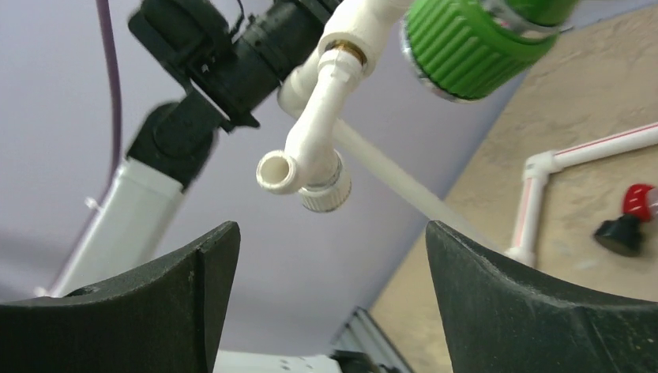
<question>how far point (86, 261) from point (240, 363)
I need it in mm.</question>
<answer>183 mm</answer>
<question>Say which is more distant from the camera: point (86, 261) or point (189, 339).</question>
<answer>point (86, 261)</answer>
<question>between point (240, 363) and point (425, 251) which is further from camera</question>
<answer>point (425, 251)</answer>
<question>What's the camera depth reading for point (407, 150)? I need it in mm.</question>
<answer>709 mm</answer>
